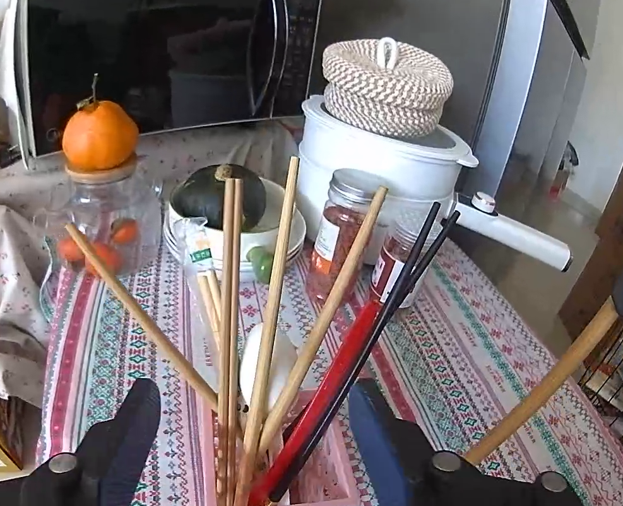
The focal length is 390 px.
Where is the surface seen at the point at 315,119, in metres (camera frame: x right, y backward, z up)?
(0.008, -0.457, 0.164)

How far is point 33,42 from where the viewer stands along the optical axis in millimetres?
302

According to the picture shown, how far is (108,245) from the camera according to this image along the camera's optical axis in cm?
40.9

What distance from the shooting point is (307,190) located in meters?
0.508

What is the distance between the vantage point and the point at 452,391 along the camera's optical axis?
1.227 ft

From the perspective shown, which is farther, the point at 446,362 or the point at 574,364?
the point at 446,362

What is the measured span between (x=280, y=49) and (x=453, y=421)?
1.860 feet

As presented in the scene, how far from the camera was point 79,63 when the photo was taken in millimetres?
360

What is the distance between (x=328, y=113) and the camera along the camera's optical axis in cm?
47.3

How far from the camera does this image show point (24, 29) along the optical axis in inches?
11.22

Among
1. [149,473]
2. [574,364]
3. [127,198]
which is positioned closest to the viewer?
[574,364]

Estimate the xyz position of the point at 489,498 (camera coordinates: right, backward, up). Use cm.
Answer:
(3.9, -6.3, -4.9)

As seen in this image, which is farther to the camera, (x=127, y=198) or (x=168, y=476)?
(x=127, y=198)

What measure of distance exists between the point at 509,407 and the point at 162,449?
35.7 cm

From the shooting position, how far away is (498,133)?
60.6 centimetres

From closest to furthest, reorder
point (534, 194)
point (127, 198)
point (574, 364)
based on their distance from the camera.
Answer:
point (574, 364)
point (127, 198)
point (534, 194)

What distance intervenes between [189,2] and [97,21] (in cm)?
12.8

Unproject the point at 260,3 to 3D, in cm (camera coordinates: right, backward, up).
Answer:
(-6.2, -49.0, 37.6)

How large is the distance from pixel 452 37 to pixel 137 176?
585mm

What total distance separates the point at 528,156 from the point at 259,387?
790 mm

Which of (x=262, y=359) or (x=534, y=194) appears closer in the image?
(x=262, y=359)

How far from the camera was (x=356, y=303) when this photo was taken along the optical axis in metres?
0.468

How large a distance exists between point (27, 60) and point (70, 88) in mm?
69
